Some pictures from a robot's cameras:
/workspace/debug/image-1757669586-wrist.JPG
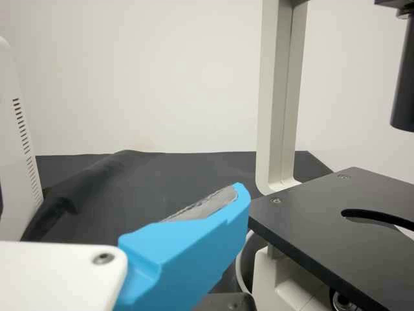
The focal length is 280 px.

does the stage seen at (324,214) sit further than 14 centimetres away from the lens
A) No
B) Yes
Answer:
B
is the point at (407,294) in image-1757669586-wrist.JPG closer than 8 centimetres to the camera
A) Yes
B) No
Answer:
B
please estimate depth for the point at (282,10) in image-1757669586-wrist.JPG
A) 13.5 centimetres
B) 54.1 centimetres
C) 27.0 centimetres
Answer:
C
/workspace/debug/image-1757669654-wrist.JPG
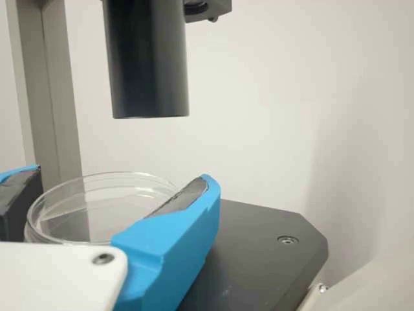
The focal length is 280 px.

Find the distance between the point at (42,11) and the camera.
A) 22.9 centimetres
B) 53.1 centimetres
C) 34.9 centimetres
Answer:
A
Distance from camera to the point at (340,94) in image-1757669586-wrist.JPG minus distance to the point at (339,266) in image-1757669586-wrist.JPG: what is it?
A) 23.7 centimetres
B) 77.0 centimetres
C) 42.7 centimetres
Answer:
B
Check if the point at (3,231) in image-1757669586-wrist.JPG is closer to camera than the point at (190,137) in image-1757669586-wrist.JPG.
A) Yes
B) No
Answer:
A
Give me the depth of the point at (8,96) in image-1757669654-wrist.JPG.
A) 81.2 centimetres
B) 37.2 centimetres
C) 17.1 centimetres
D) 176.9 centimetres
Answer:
A
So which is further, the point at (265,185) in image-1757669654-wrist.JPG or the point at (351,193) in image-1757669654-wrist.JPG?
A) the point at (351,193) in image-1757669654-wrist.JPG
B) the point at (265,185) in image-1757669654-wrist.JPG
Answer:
B
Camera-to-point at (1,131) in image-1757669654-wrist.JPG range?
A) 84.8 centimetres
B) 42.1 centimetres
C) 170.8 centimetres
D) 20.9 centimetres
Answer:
A
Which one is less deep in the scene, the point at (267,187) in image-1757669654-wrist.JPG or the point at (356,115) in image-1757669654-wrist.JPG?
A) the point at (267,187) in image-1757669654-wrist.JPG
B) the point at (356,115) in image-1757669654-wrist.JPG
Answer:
B
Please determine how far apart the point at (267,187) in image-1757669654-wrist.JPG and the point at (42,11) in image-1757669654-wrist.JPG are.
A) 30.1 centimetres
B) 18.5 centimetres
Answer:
A
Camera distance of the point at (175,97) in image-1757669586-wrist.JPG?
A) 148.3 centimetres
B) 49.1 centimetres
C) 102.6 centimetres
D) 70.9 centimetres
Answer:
C
